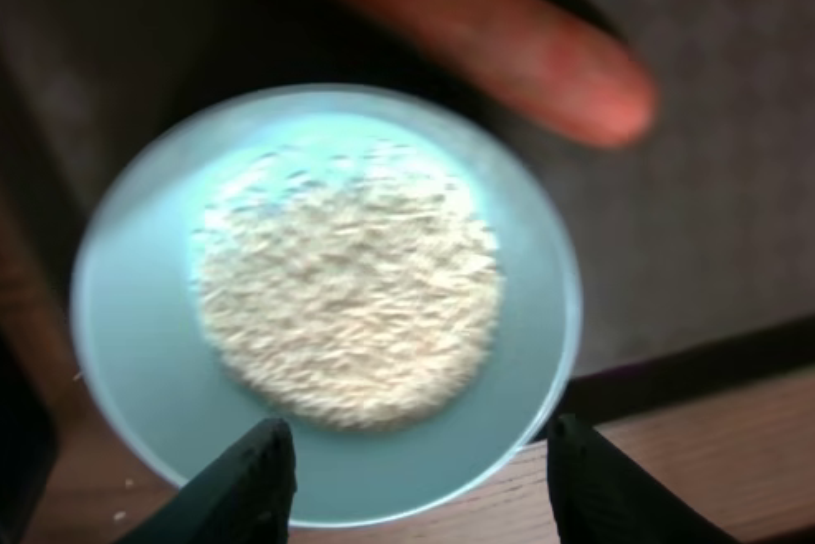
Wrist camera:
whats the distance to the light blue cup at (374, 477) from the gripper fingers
71 millimeters.
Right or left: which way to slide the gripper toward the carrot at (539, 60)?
Right.
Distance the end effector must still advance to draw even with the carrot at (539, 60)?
69 millimeters.
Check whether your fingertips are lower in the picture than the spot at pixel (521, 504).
No.
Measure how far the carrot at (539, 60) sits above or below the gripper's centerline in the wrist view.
57 millimeters up.
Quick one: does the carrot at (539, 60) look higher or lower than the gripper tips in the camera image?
Higher.
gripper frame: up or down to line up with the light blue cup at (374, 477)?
Down.
